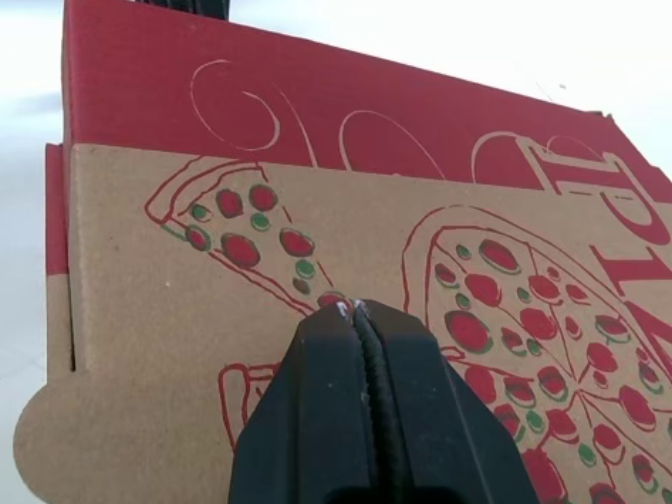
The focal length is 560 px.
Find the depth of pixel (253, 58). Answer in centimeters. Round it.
approx. 14 centimeters

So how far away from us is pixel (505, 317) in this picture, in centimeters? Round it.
approx. 13 centimeters

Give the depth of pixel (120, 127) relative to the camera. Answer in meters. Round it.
approx. 0.11 meters

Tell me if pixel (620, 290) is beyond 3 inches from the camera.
yes

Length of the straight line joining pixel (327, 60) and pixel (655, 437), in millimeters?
approx. 120 millimeters

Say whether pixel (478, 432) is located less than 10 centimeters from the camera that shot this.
yes

